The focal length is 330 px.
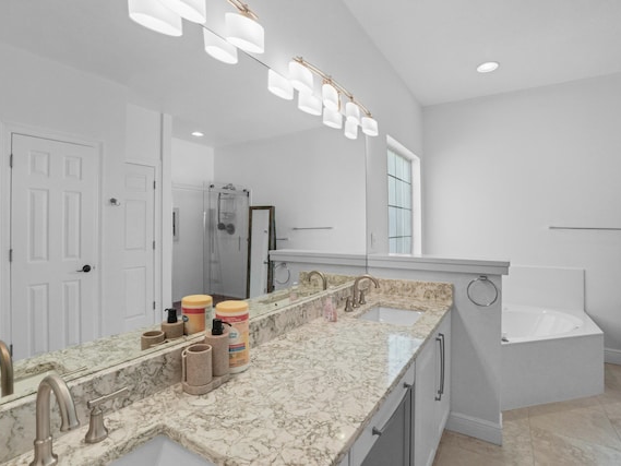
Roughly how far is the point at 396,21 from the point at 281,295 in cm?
207

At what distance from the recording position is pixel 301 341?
4.53 ft

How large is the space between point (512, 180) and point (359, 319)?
2723mm

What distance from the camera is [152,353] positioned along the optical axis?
0.95 metres

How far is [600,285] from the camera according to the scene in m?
3.20

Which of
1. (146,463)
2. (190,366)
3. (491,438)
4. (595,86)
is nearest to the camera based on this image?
(146,463)

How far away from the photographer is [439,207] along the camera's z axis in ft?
12.9

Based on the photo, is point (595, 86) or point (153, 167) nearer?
point (153, 167)

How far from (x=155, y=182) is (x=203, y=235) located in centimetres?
23

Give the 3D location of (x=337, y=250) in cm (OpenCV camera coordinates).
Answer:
(16, 10, 200)

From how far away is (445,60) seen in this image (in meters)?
2.90

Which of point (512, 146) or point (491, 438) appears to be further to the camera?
point (512, 146)

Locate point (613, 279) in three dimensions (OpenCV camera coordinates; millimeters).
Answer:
(2792, 433, 3156)

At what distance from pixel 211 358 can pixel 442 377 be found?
1391 mm

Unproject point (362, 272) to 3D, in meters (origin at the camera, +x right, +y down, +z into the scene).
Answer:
(0.35, 0.26, 2.26)

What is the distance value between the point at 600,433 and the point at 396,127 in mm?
2583

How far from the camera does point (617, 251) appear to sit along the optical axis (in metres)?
3.14

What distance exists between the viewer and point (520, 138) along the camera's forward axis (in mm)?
3511

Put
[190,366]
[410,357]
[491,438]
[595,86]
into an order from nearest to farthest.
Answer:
[190,366]
[410,357]
[491,438]
[595,86]

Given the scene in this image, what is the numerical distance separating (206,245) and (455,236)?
132 inches

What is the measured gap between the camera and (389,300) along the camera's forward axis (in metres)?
2.17

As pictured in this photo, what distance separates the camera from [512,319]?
10.7 feet
